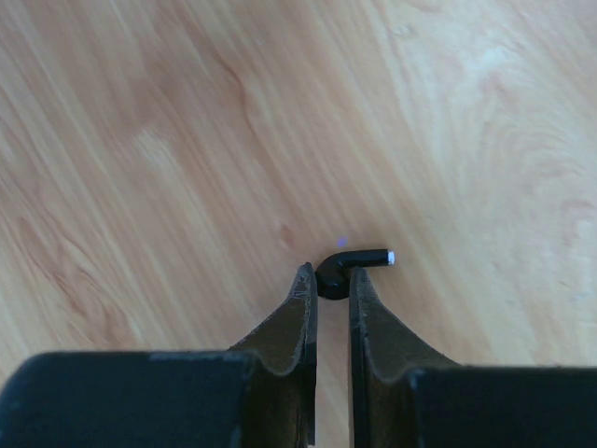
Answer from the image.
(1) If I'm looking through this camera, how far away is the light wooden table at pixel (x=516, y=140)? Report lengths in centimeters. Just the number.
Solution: 12.7
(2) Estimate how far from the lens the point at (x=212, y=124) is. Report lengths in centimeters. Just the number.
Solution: 16.3
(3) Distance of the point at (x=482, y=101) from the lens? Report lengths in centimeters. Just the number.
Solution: 12.9
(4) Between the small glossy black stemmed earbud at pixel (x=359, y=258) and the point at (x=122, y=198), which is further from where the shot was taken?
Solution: point at (x=122, y=198)
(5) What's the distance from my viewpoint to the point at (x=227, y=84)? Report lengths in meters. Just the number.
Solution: 0.158
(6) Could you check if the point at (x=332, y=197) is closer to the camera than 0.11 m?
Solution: no
